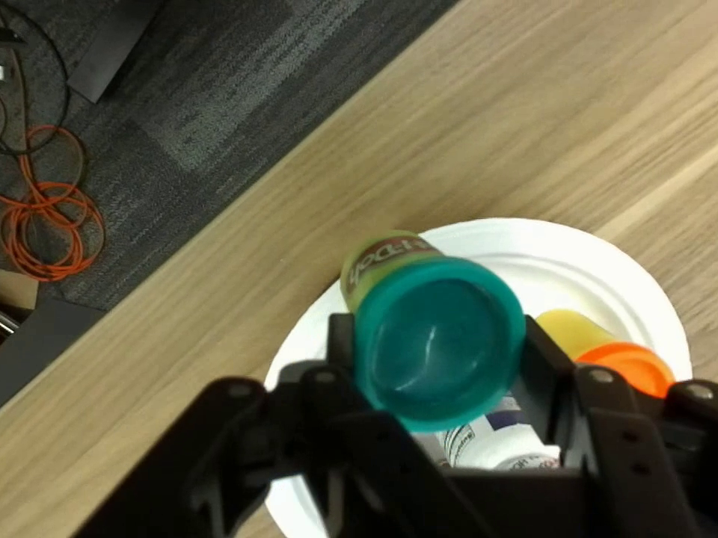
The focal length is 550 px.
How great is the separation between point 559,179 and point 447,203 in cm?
5.2

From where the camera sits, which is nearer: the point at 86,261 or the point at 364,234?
the point at 364,234

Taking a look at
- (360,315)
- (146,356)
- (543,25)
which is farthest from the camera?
(146,356)

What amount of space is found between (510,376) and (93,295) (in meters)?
1.42

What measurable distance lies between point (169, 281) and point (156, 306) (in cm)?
1.4

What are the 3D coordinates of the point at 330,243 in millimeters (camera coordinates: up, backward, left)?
(11, -251, 13)

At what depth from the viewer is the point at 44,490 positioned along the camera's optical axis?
0.904 feet

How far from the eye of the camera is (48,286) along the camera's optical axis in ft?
4.44

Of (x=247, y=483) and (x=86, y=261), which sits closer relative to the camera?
(x=247, y=483)

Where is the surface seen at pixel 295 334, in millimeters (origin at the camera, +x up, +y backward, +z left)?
(-29, -239, 28)

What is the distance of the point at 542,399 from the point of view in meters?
0.14

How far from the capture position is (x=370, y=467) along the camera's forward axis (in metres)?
0.09

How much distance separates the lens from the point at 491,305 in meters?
0.15

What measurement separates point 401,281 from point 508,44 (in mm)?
139

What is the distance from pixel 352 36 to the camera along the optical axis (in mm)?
1256

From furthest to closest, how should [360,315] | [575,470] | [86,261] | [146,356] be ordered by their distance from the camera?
[86,261] → [146,356] → [360,315] → [575,470]

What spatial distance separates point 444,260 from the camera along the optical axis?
0.15 metres

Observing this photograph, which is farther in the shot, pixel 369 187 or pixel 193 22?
pixel 193 22

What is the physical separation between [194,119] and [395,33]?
506 mm

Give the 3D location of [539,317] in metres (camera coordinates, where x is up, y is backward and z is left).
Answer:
(-0.024, -0.274, -0.088)

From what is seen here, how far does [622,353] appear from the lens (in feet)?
0.74

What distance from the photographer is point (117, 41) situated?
1.13 m

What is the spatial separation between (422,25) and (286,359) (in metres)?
1.20
